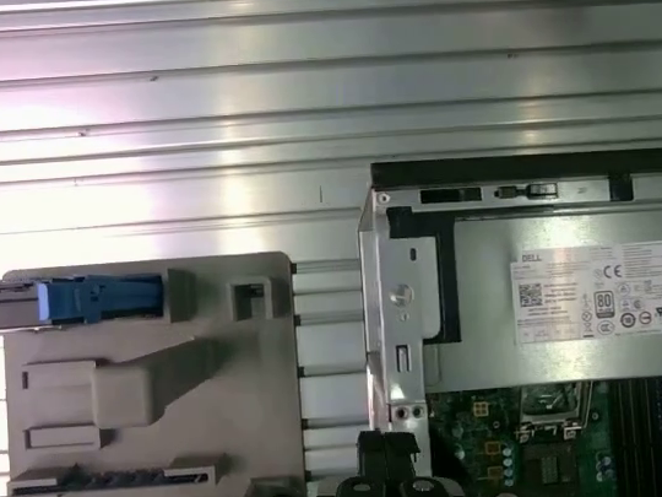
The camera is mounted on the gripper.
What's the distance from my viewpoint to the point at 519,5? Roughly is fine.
roughly 15 inches

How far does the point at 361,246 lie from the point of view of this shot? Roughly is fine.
roughly 15 inches

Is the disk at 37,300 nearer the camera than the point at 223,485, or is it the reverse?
the disk at 37,300

